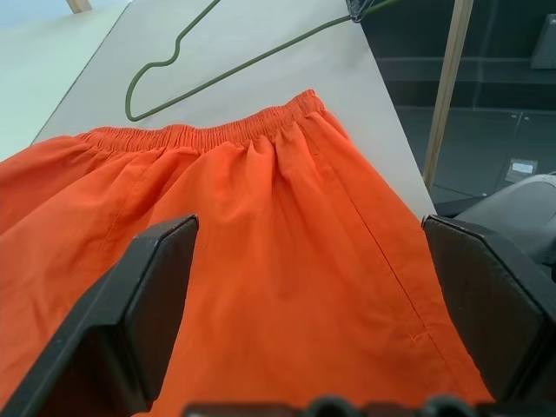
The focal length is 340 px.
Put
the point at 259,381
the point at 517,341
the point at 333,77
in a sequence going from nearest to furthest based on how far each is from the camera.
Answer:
the point at 517,341
the point at 259,381
the point at 333,77

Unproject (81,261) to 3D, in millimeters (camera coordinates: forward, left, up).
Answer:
(209, 122, -32)

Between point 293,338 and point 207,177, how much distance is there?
12.0 cm

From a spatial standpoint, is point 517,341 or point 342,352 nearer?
point 517,341

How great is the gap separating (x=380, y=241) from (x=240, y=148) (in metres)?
0.135

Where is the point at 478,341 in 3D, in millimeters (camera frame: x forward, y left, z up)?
(77, -46, -30)

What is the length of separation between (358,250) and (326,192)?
4.8 cm

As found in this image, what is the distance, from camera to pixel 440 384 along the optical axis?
0.446ft

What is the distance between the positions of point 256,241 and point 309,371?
75 millimetres

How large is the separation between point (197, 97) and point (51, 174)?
0.156 metres

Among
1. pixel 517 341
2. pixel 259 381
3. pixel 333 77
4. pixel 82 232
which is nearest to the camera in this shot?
pixel 517 341

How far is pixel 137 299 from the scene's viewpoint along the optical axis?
0.207 feet

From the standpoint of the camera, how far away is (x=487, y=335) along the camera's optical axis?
0.242 feet

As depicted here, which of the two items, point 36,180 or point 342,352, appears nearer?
point 342,352

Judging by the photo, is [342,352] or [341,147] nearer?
[342,352]

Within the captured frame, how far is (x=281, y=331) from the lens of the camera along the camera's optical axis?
6.51 inches

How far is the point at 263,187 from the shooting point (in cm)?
22.2

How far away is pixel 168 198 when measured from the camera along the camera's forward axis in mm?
222

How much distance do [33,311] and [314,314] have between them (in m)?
0.159

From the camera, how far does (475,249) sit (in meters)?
0.078

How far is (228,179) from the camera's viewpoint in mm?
236

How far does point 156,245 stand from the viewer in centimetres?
7.5

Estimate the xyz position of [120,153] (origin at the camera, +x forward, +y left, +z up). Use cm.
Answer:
(29.8, 13.8, 5.0)
